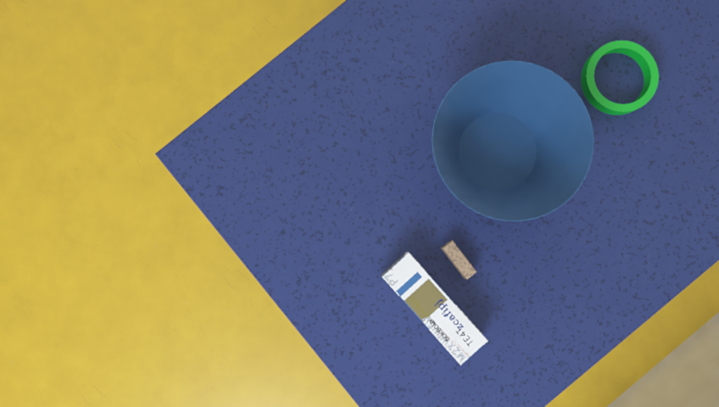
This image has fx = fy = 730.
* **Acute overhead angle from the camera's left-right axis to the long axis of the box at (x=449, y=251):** 53 degrees
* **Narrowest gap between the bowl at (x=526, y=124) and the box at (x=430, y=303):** 98 mm
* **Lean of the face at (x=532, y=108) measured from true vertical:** 26 degrees
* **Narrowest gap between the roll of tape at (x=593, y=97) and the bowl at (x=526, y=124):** 71 mm
